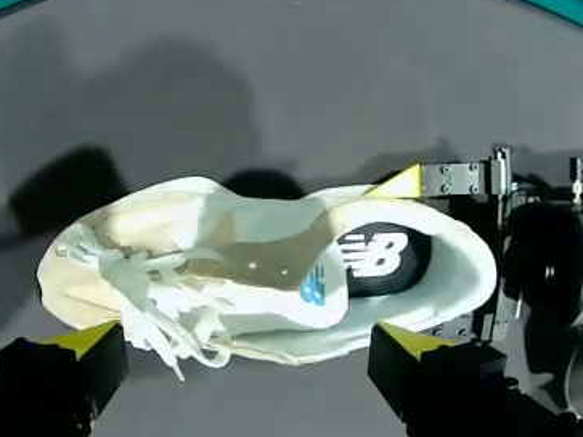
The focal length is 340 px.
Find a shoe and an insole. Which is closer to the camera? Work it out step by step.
Shoe: pixel (207, 272), depth ~ 15.6 cm
Insole: pixel (387, 256), depth ~ 21.3 cm
Comparison: 15.6 < 21.3
Closer to the camera: shoe
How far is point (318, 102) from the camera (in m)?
0.246
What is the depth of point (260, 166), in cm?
24.8
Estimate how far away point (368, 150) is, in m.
0.250
